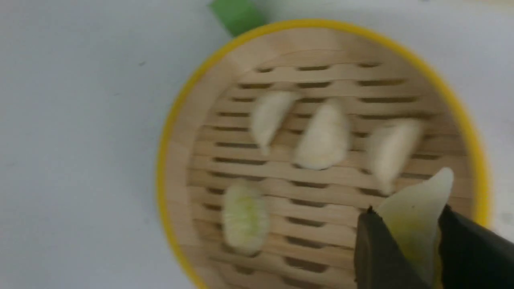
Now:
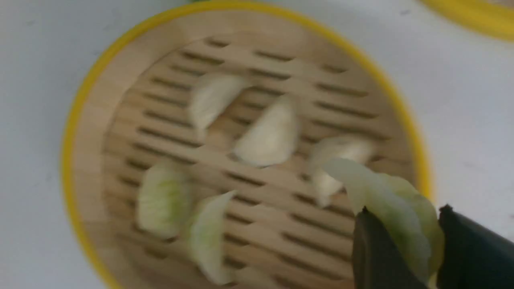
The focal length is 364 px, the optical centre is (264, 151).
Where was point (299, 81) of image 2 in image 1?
[342, 83]
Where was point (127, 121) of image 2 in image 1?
[203, 154]
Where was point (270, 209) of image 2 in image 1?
[337, 207]
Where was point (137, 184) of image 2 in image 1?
[220, 208]
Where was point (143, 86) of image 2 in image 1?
[212, 122]
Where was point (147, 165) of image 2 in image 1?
[225, 188]
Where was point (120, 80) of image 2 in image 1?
[191, 122]
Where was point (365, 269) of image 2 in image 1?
on the gripper
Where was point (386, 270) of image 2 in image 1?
on the gripper
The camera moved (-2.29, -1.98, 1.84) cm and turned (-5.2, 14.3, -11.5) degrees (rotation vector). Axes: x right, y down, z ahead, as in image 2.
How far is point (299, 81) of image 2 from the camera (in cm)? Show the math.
In image 1: (342, 83)
Lens distortion: small
Corrected for the turn = (342, 83) rotated by (5.2, -14.3, 11.5) degrees = (266, 58)
Parallax in x = 266 - 299 = -33 px
Pixels from centre = 266 - 264 = 2 px
Depth = (focal length * move right - pixels from centre * move ahead) / parallax = (364 * (-2.29) - 2 * 1.84) / (-33) = (-833.56 - 3.68) / (-33) = -837.24 / (-33) = 25.4 cm
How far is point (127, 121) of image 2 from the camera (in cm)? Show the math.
In image 1: (203, 154)
Lens distortion: small
Corrected for the turn = (203, 154) rotated by (5.2, -14.3, 11.5) degrees = (108, 97)
Parallax in y = 97 - 121 = -24 px
Pixels from centre = 97 - 151 = -54 px
Depth = (focal length * move down - pixels from centre * move ahead) / parallax = (364 * (-1.98) - (-54) * 1.84) / (-24) = (-720.72 - (-99.36)) / (-24) = -621.36 / (-24) = 25.9 cm
